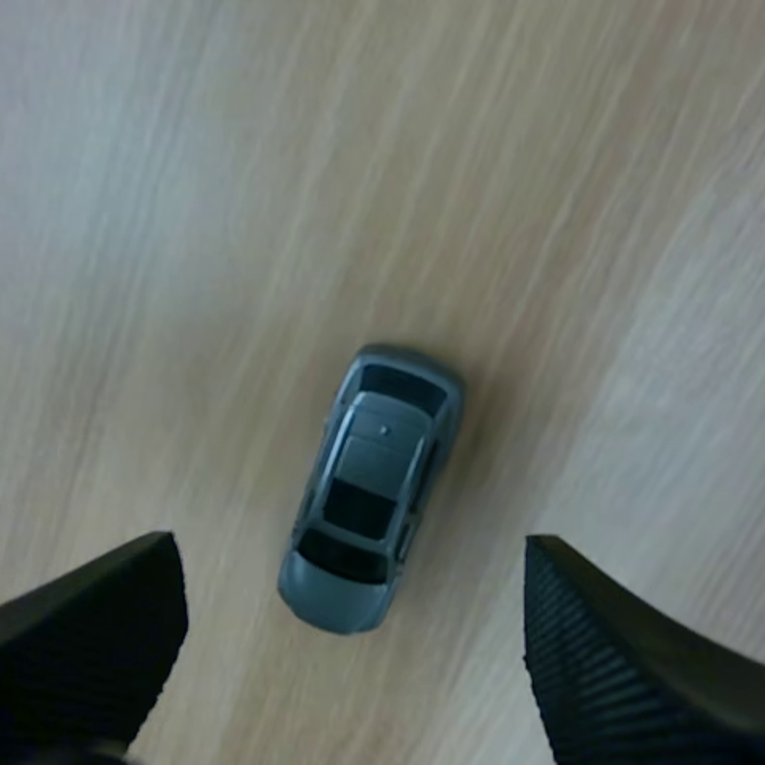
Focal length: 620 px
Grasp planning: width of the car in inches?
Best guess: 1.0 inches.
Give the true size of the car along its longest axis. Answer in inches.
My estimate is 2.7 inches.
